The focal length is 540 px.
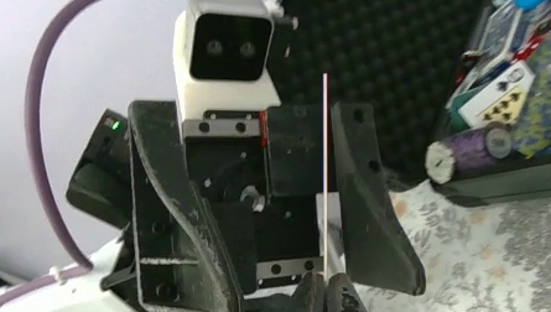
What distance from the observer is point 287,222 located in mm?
298

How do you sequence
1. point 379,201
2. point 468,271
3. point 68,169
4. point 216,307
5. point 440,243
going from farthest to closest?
point 68,169 → point 440,243 → point 468,271 → point 379,201 → point 216,307

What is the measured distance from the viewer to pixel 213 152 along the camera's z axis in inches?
11.57

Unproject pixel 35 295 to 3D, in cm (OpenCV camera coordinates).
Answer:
(-20.3, 11.9, 46.5)

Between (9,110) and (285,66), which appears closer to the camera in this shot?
(285,66)

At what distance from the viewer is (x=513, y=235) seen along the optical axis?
0.454 m

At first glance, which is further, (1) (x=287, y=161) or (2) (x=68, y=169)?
(2) (x=68, y=169)

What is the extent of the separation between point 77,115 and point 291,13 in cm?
30.8

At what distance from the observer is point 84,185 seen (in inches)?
13.52

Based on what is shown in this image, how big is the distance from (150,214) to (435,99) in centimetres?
40.1

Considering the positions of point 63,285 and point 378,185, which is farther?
point 63,285

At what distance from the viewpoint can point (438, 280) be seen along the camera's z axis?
0.509 metres

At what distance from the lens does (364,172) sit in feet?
0.898

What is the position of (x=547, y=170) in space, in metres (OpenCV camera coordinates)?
(0.211, 0.010, 0.397)

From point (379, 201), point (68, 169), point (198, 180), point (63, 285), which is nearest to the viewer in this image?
point (379, 201)

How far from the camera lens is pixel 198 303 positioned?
223 mm

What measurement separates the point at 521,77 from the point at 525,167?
0.077 m

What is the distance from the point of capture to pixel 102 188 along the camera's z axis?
0.342 meters

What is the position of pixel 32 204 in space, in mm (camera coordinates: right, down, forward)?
(-305, 64, 705)

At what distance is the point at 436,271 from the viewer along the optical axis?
1.707 feet

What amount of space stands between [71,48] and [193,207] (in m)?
0.508

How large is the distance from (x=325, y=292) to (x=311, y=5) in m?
0.492

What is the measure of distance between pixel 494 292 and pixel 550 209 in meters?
0.086
